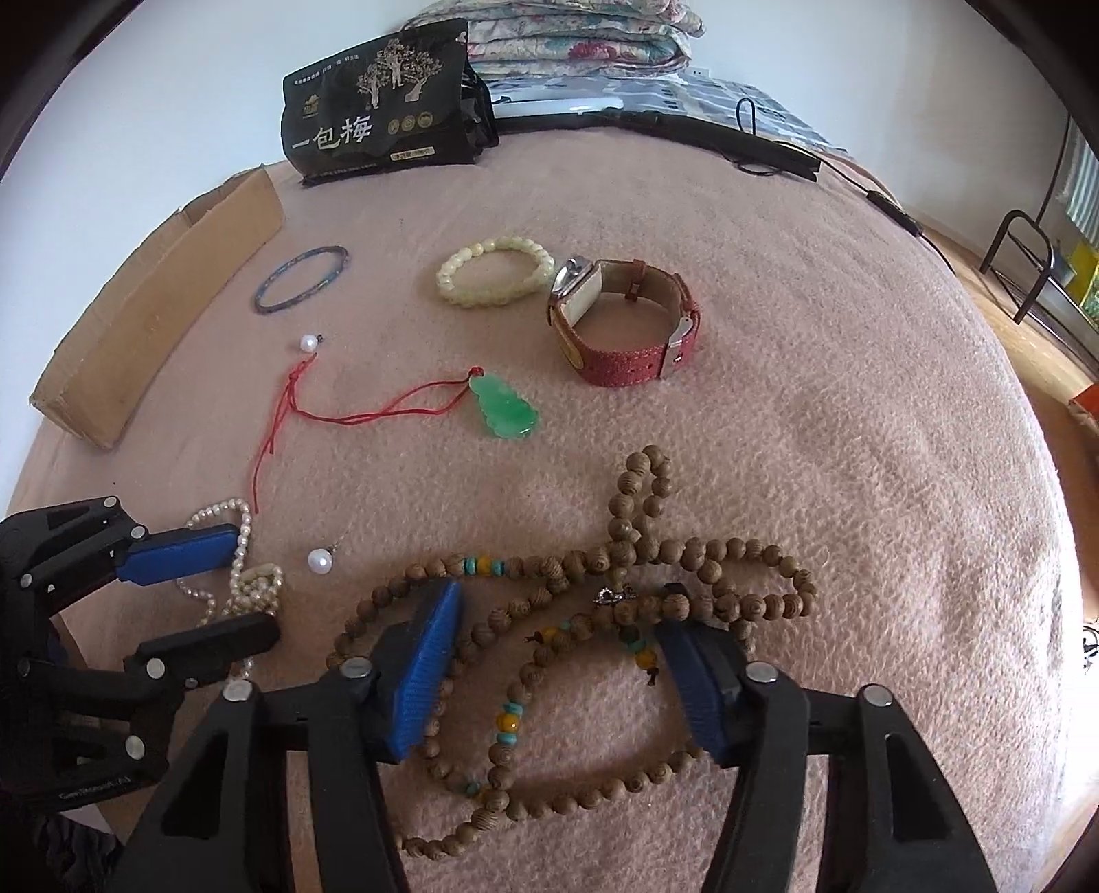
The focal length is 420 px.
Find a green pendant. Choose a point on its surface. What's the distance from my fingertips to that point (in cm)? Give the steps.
Where the fingertips would meet: pixel (555, 594), depth ≈ 12.9 cm
Green pendant: pixel (509, 417), depth ≈ 14.5 cm
Forward = object depth - fingertip depth = 14.5 - 12.9 = 1.6 cm
Right of the fingertips ≈ -1.6 cm
Down from the fingertips ≈ -5.7 cm
Straight-line distance = sqrt(forward^2 + right^2 + down^2) = sqrt(1.6^2 + (-1.6)^2 + (-5.7)^2) = 6.1 cm
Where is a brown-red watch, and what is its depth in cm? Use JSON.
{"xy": [582, 280], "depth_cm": 15.5}
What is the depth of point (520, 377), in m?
0.16
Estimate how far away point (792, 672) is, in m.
0.10
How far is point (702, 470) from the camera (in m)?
0.13
